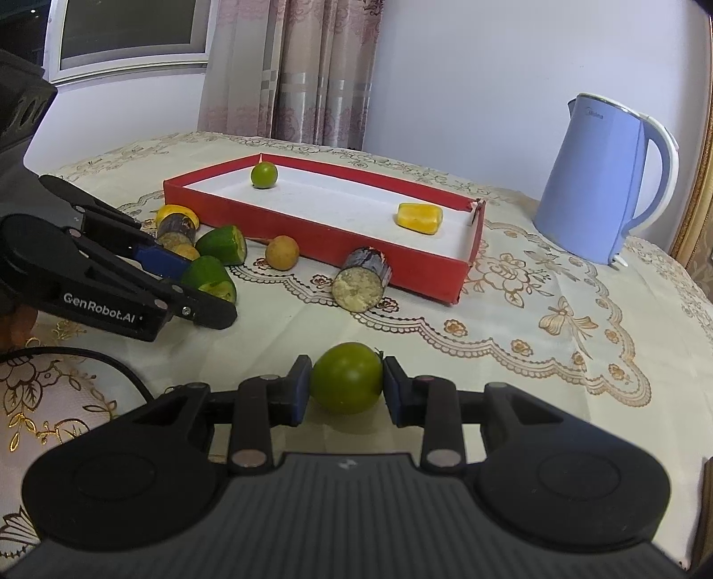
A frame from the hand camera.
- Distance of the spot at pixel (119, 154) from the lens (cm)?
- 55.8 cm.
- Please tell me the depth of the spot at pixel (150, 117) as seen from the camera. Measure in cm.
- 87.3 cm.
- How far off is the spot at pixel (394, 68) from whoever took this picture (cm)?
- 114.9 cm.
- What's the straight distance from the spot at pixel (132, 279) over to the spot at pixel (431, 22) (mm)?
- 1358 mm.
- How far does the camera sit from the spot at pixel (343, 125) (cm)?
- 116.3 cm.
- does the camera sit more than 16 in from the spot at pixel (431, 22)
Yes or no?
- Yes.
